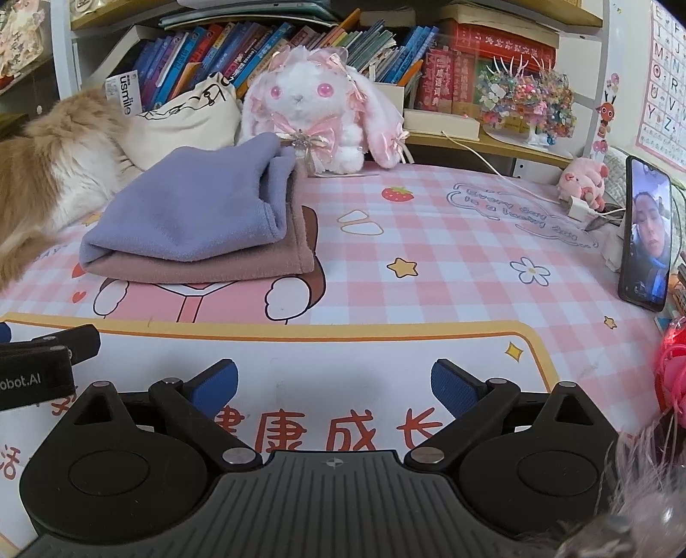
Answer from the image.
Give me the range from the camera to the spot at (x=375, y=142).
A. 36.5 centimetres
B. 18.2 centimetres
A. 36.5 centimetres
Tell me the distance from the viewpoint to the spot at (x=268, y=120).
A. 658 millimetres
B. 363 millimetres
B. 363 millimetres
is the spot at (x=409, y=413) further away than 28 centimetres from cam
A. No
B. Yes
A. No
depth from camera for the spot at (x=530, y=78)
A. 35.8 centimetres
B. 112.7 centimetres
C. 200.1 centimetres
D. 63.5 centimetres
A. 35.8 centimetres
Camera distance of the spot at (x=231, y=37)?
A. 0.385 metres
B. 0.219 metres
A. 0.385 metres
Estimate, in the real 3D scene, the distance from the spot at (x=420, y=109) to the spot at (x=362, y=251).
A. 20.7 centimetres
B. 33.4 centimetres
B. 33.4 centimetres
